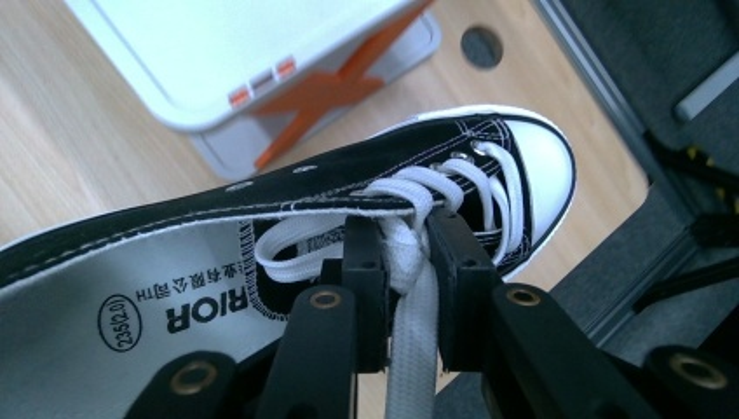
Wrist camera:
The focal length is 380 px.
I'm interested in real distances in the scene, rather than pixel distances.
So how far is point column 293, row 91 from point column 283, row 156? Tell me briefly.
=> Around 14.2 centimeters, point to point.
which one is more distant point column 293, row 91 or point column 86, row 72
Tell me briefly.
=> Farther: point column 86, row 72
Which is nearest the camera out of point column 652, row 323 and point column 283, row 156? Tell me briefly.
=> Point column 283, row 156, it seems.
